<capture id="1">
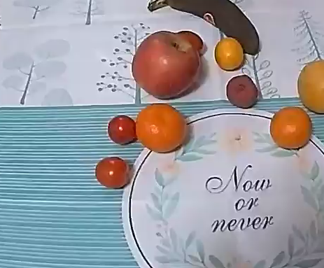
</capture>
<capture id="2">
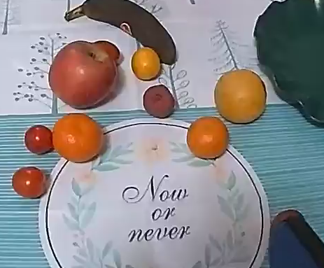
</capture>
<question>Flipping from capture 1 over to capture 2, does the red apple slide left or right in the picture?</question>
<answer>Left.</answer>
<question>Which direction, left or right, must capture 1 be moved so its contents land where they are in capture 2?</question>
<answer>Left.</answer>
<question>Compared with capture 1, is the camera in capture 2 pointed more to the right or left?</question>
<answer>Right.</answer>
